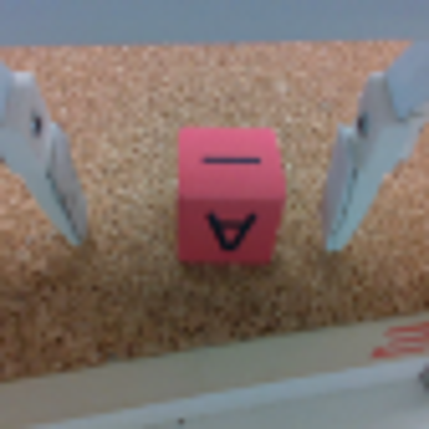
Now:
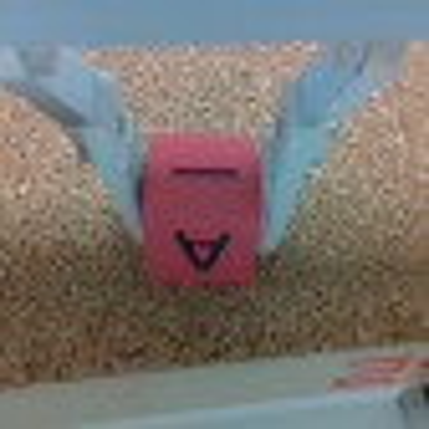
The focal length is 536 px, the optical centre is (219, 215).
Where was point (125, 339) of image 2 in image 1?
[185, 318]
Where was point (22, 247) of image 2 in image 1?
[80, 242]
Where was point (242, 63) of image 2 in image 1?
[258, 69]
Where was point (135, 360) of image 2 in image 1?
[197, 335]
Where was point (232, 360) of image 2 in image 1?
[284, 332]
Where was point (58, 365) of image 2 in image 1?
[128, 344]
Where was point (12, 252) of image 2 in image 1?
[73, 248]
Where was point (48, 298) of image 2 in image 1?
[111, 286]
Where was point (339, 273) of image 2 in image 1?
[371, 251]
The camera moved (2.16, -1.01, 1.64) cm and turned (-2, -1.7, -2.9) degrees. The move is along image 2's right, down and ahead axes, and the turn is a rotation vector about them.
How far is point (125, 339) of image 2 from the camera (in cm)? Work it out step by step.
Same point in image 1: (185, 318)
Lens distortion: small
Without the rotation = (185, 318) rotated by (2, 1.7, 2.9) degrees = (196, 297)
Shift in x = 196 - 125 = 71 px
Pixels from centre = 196 - 219 = -23 px
Depth = (focal length * move right - pixels from centre * move ahead) / shift = (536 * 2.16 - (-23) * 1.64) / 71 = (1157.76 - (-37.72)) / 71 = 1195.48 / 71 = 16.8 cm
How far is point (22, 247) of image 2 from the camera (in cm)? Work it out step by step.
Same point in image 1: (80, 242)
Lens distortion: small
Without the rotation = (80, 242) rotated by (2, 1.7, 2.9) degrees = (96, 217)
Shift in x = 96 - 22 = 74 px
Pixels from centre = 96 - 219 = -123 px
Depth = (focal length * move right - pixels from centre * move ahead) / shift = (536 * 2.16 - (-123) * 1.64) / 74 = (1157.76 - (-201.72)) / 74 = 1359.48 / 74 = 18.4 cm
